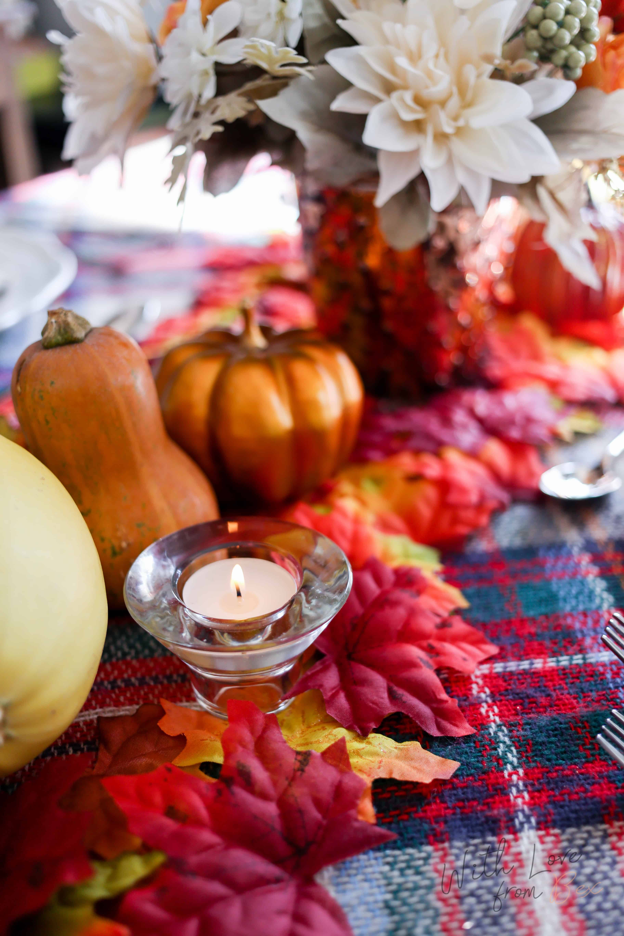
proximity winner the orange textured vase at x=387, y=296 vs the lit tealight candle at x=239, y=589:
The lit tealight candle
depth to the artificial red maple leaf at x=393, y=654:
35 cm
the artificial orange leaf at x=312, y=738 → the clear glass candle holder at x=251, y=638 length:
4 cm
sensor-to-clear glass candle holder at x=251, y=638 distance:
33 cm
